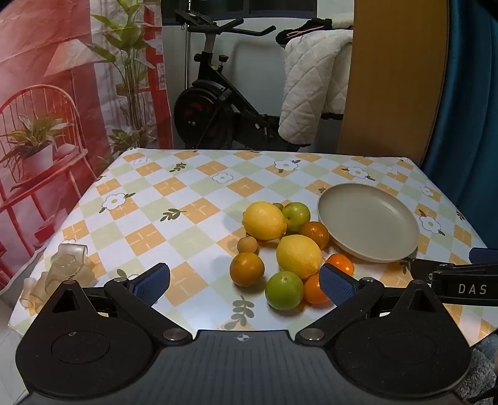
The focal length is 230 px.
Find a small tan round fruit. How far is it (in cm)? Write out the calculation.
Pixel: (247, 245)
Edges: (236, 245), (258, 244)
Size in pixels = √((258 - 236)² + (245 - 244)²) = 22 px
Actual size ≈ 3.0 cm
Depth = focal length · actual size / size in pixels = 230 · 3.0 / 22 = 31.4 cm
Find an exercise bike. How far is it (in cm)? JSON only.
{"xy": [217, 103], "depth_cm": 119.6}
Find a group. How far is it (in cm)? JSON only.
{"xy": [247, 269], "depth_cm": 26.9}
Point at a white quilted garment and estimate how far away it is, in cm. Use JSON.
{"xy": [314, 87], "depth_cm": 76.5}
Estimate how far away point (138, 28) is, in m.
0.717
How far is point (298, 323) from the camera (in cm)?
25.0
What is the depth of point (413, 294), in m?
0.069
